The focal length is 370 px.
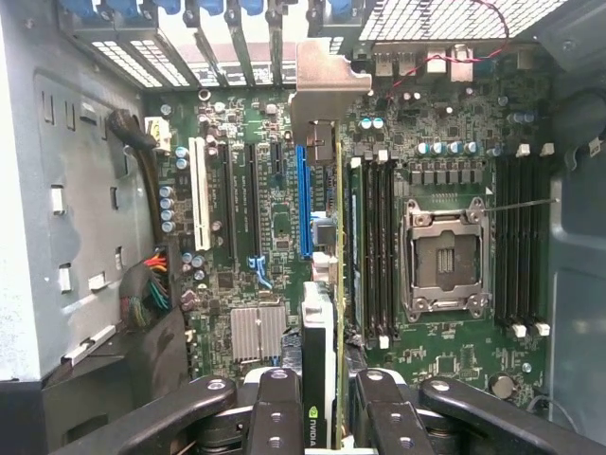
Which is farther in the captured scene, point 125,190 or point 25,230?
point 125,190

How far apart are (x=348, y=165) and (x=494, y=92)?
134 millimetres

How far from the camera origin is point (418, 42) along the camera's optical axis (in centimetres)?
26.1

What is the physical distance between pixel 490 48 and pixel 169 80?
236 millimetres

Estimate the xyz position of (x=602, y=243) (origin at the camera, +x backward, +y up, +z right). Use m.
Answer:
(-0.264, -0.008, 0.215)

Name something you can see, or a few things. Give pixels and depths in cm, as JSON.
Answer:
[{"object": "board", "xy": [454, 356], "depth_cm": 31.9}]

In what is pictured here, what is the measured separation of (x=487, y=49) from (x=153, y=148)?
25.3 cm

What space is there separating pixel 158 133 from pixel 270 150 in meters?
0.083

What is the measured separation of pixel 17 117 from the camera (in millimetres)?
153

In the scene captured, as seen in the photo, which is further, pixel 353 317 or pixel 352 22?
pixel 353 317

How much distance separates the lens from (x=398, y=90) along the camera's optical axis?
0.293m

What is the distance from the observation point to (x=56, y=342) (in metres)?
0.170

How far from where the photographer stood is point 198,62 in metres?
0.235

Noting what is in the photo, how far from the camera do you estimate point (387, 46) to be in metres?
0.266

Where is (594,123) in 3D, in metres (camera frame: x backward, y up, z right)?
(-0.265, 0.078, 0.210)

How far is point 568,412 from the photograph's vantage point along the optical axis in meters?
0.303

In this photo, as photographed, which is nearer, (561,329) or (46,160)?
(46,160)

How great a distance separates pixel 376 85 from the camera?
0.292m
